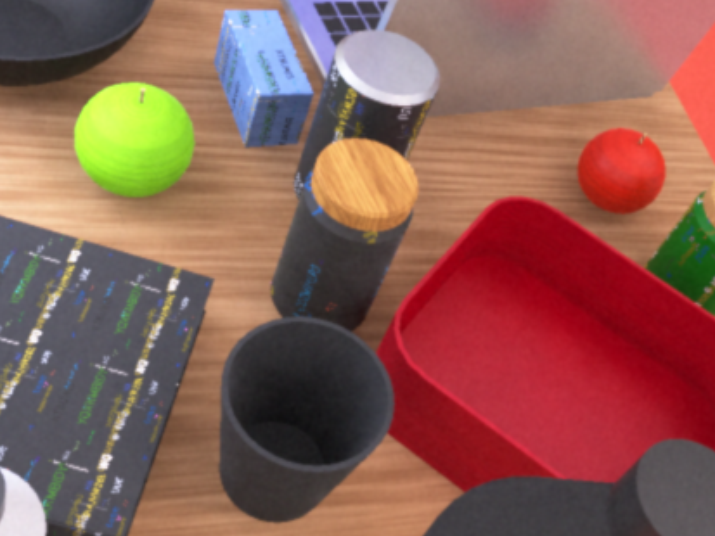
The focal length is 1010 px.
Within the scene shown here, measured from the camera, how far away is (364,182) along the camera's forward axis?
536mm

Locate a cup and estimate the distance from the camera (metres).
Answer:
(298, 415), 0.560 metres

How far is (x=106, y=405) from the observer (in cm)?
51.3

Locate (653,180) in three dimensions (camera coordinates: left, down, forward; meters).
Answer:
(-0.213, -0.063, 0.711)

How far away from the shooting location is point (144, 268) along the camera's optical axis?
0.569 metres

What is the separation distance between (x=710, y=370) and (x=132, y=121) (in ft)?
1.290

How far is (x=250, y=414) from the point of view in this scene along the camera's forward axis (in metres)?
0.550

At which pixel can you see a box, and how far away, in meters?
[262,78], 0.664 meters

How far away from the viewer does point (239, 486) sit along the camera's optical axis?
0.510 metres

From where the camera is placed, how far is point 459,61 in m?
0.709

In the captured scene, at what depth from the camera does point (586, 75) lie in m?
0.785

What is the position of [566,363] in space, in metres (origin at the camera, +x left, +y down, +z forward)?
(-0.135, 0.061, 0.646)

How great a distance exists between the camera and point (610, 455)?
24.06 inches
